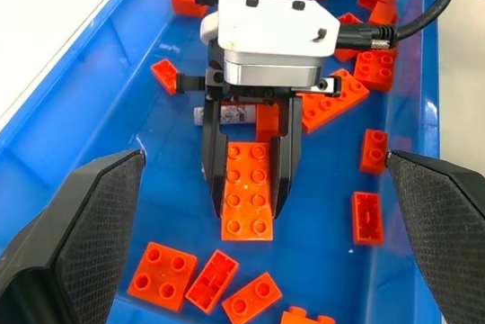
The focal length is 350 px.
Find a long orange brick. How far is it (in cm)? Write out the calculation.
Location: (248, 188)
Edges: (246, 142), (246, 240)
Size in pixels = 240 - 142 = 98 px
True size ≈ 6.1 cm
Depth = focal length × true size / size in pixels = 350 × 6.1 / 98 = 21.8 cm
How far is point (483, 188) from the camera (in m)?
0.070
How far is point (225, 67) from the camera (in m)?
0.157
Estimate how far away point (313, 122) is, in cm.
24.9
